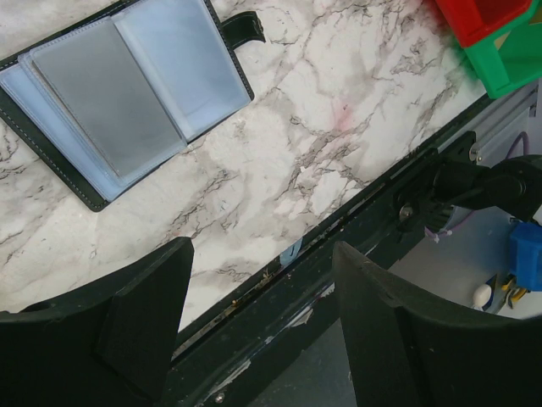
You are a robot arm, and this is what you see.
[INFO] fingertip distance (the card holder at (107, 97)): 15.2 centimeters
[INFO] end effector to the grey card at (89, 67) axial: 11.8 centimeters
[INFO] the grey card at (89, 67) L/R: left
